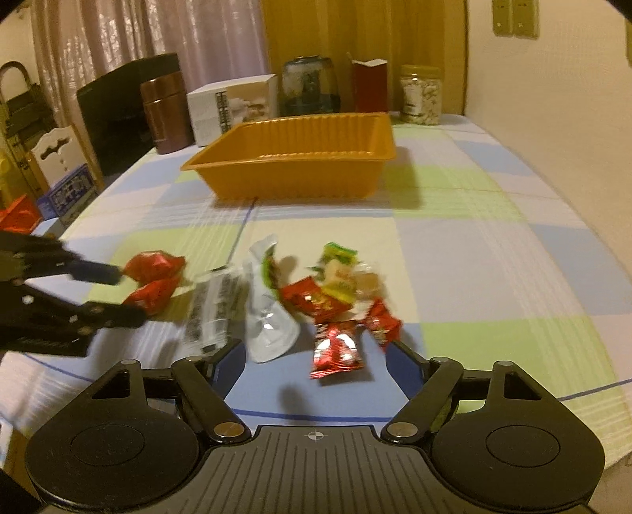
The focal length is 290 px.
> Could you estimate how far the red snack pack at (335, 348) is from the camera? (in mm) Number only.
188
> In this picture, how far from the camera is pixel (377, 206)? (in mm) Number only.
339
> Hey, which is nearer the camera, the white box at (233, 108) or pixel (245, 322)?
pixel (245, 322)
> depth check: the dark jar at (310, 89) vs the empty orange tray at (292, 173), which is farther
dark jar
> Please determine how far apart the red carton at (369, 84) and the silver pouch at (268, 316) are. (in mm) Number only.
539
